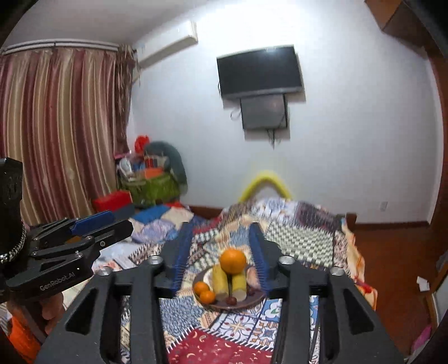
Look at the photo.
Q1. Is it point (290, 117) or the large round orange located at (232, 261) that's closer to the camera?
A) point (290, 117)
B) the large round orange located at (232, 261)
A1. B

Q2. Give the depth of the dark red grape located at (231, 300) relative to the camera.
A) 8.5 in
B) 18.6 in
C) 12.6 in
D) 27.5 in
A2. C

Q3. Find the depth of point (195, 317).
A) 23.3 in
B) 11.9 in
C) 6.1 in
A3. B

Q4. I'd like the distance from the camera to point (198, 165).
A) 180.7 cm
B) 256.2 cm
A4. A

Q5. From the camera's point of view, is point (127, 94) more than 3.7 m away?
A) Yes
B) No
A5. B

